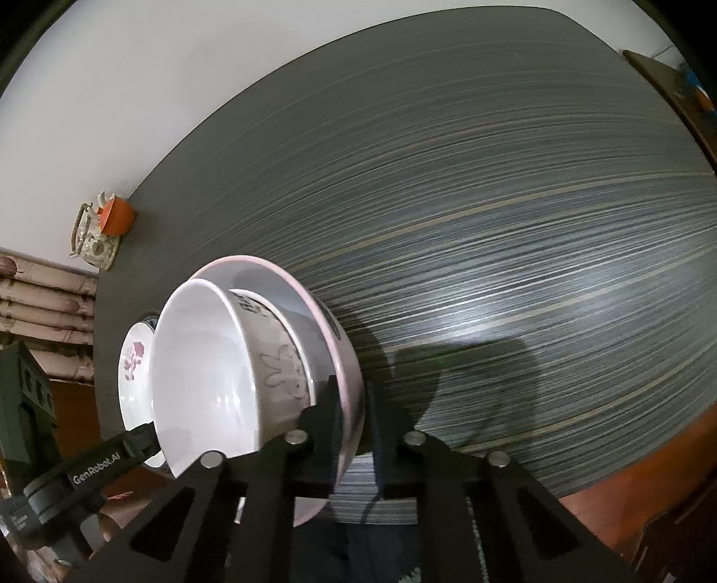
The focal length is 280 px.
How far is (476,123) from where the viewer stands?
0.554 ft

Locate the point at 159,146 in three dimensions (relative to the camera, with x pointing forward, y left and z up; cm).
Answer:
(37.5, 39.5, 32.8)

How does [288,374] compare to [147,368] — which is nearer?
[288,374]

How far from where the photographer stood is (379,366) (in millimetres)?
169

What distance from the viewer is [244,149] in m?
0.28

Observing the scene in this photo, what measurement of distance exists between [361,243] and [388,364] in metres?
0.09

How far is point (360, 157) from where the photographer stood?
0.20 metres

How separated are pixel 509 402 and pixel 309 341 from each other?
0.12 meters

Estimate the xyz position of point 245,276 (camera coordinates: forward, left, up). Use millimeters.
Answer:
(140, 59, 18)

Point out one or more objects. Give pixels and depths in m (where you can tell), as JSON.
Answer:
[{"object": "dark striped table", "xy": [493, 224], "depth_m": 0.155}, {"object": "teapot", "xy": [94, 242]}, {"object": "orange lidded cup", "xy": [117, 218]}, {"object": "rabbit-print bowl", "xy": [282, 359], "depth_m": 0.097}]

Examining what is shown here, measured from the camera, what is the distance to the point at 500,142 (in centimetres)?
15.9

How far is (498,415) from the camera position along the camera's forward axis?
0.14 meters

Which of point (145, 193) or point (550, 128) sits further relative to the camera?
point (145, 193)

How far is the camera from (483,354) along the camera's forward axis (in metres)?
0.15

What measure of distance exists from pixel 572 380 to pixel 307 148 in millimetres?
284

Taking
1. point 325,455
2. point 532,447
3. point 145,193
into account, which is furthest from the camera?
point 145,193

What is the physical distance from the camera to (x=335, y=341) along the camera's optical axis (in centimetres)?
10.8

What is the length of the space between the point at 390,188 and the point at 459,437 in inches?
6.84
